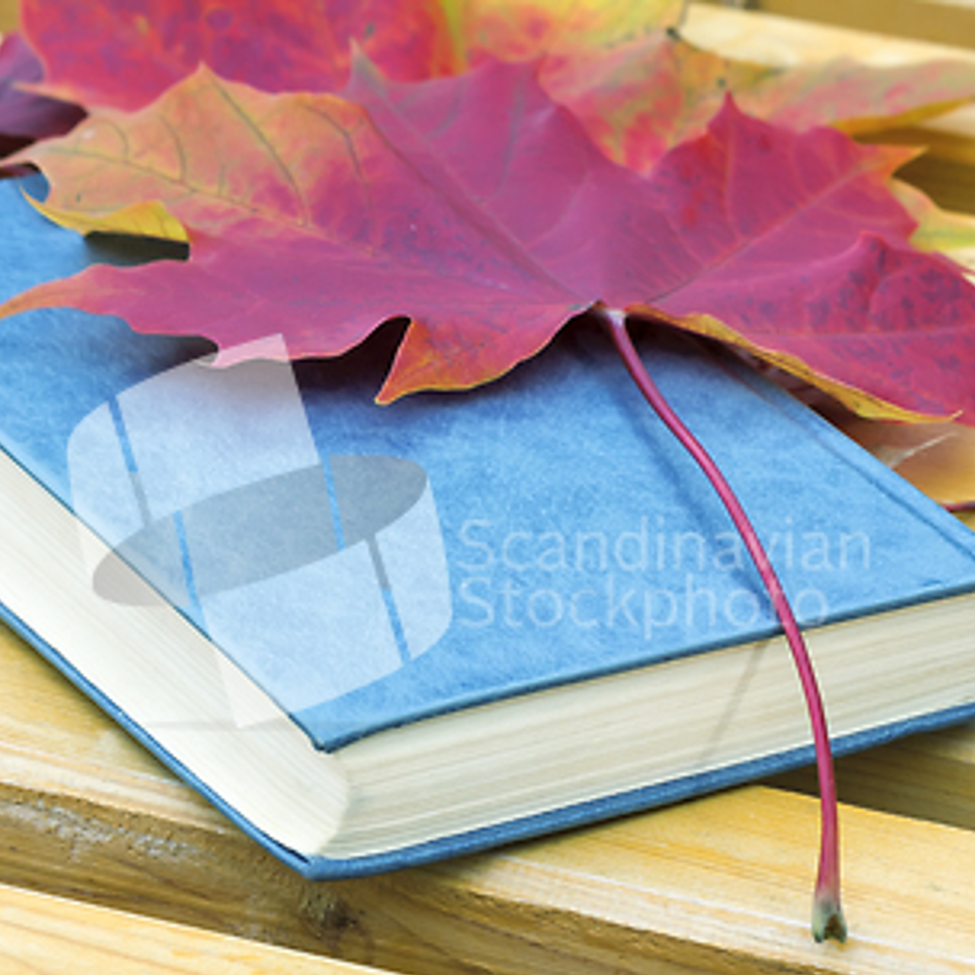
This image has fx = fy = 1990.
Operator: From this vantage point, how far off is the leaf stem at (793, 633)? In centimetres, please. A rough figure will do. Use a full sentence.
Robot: Measured from the camera, the leaf stem at (793, 633) is 30 centimetres away.
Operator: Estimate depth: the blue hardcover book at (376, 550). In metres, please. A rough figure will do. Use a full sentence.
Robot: The range from the camera to the blue hardcover book at (376, 550) is 0.31 metres.
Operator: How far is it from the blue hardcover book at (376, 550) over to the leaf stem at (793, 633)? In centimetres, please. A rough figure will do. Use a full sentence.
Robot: The vector from the blue hardcover book at (376, 550) to the leaf stem at (793, 633) has a length of 7 centimetres.
